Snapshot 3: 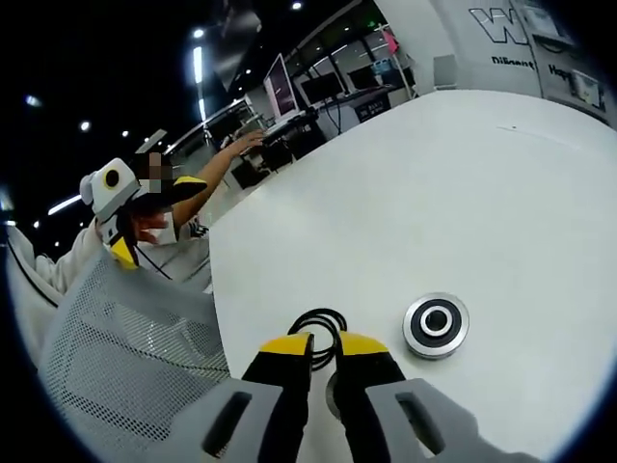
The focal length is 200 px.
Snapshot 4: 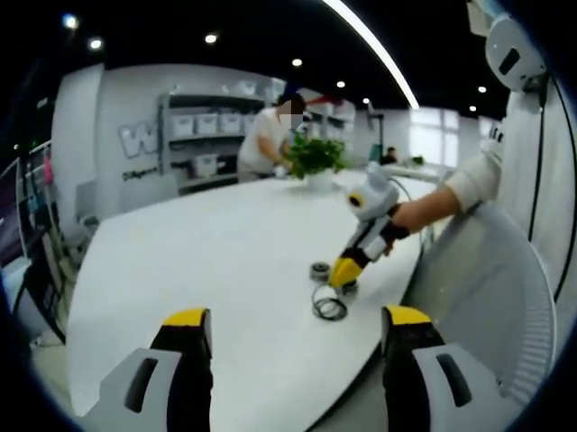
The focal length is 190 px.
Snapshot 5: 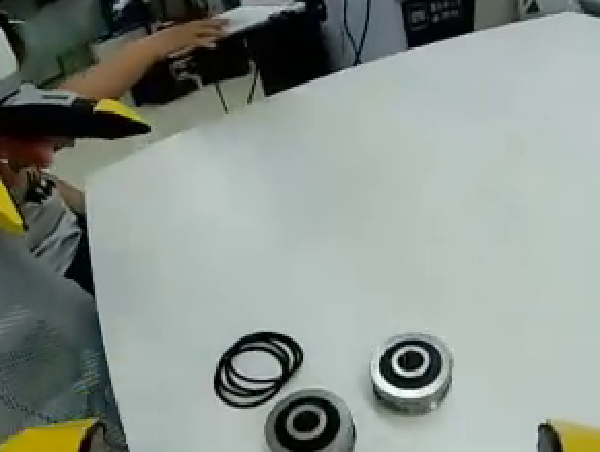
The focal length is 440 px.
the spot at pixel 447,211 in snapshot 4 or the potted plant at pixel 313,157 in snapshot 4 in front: the spot at pixel 447,211 in snapshot 4
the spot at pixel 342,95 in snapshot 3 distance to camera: 226.8 centimeters
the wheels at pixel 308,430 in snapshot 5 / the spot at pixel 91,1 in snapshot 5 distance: 576.6 centimeters
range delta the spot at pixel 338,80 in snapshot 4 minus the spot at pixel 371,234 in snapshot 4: 341.1 centimeters
